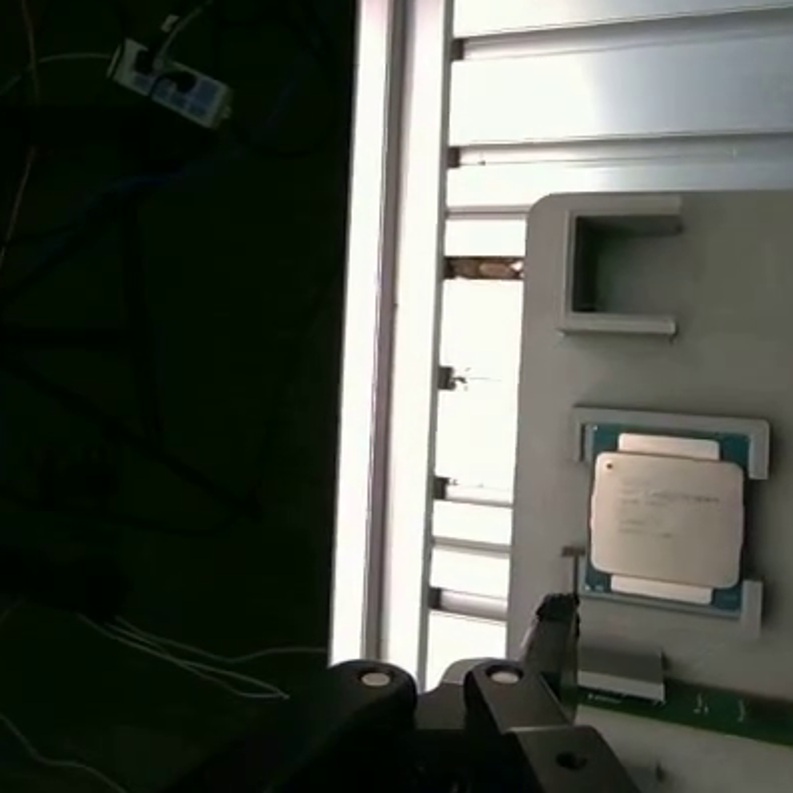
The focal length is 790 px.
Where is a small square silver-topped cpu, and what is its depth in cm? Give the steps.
Pixel: (668, 514)
Opposite edges: (592, 514), (743, 526)
Apparent span = sqrt((743 - 592)**2 + (526 - 514)**2) = 151 px
Real span ~ 4.4 cm
Distance from the camera = focal length * real span / apparent span = 790 * 4.4 / 151 = 23.0 cm
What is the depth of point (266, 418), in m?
1.337
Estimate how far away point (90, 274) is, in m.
1.576
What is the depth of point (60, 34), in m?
1.638
